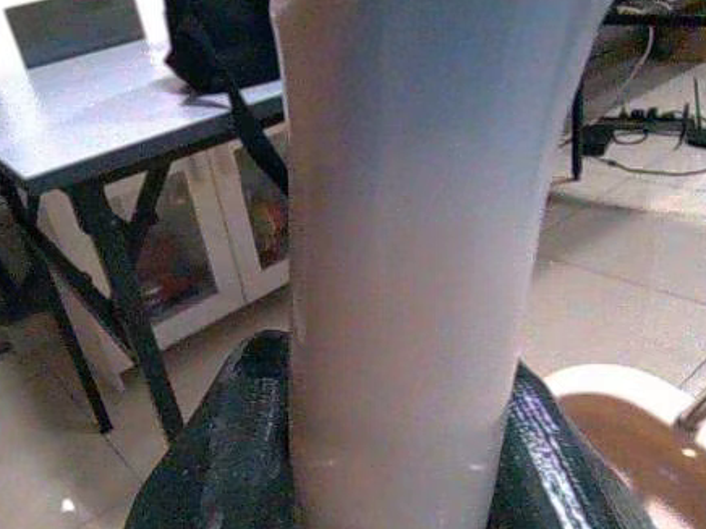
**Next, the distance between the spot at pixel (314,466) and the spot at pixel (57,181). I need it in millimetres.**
523

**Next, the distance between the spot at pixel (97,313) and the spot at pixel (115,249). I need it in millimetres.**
173

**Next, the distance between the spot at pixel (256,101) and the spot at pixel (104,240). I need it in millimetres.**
187

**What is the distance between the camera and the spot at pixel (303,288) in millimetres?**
62

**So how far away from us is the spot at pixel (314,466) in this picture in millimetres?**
63

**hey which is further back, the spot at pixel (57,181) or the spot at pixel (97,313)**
spot at pixel (97,313)

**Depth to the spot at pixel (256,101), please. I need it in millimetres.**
600

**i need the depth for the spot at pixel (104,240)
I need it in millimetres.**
586

